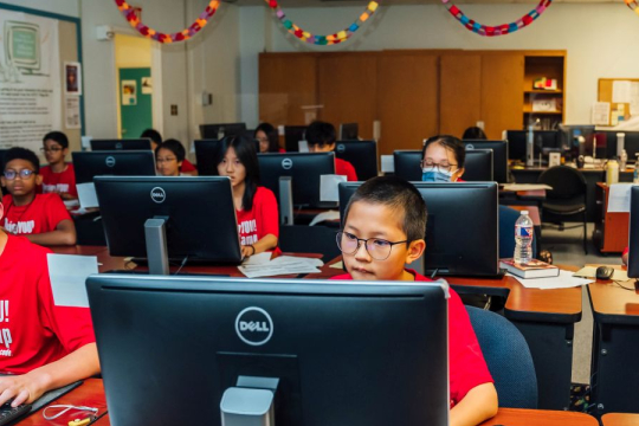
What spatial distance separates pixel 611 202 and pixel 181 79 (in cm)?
690

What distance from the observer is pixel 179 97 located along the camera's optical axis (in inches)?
339

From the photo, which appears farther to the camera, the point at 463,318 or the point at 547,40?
the point at 547,40

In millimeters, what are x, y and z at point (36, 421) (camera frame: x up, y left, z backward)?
(-444, 598, -1592)

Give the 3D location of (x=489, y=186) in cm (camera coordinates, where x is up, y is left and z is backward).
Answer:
(10, -61, -255)

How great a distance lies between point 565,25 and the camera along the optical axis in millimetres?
9432

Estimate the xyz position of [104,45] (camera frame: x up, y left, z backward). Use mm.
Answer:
(1575, 2004, -7015)

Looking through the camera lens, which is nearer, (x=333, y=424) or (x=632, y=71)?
(x=333, y=424)

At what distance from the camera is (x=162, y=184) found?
2.70 metres

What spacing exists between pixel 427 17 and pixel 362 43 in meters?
0.98

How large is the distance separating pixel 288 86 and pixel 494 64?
280cm

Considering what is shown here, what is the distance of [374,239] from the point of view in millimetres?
1677

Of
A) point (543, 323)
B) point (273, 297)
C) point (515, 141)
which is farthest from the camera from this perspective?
point (515, 141)

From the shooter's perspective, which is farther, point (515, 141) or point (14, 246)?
point (515, 141)

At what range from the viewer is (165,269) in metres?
2.69

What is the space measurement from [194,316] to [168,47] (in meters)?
7.65

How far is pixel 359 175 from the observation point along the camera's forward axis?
530cm

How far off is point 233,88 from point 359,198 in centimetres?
867

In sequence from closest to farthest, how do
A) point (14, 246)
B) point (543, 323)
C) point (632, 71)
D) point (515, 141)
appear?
point (14, 246), point (543, 323), point (515, 141), point (632, 71)

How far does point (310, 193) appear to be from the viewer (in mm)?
4495

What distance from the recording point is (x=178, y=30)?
8.54m

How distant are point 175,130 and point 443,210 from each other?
6.37 metres

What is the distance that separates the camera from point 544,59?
9.60m
